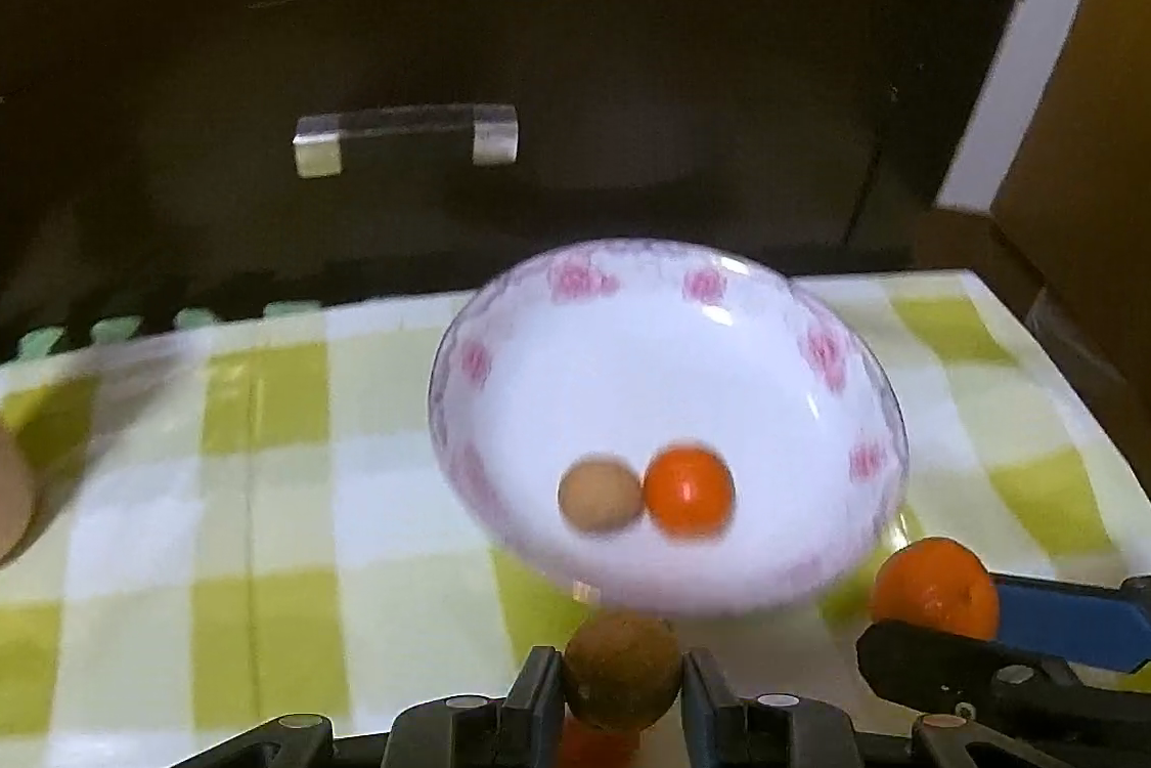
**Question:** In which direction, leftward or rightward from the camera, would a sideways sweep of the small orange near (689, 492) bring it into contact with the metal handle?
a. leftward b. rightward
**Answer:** a.

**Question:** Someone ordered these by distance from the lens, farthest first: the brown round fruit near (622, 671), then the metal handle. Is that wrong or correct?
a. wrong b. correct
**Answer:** a.

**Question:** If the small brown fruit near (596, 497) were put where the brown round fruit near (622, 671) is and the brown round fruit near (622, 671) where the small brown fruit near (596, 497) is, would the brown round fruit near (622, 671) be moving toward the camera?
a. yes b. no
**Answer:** b.

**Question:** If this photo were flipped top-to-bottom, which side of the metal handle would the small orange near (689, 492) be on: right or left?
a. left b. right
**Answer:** b.

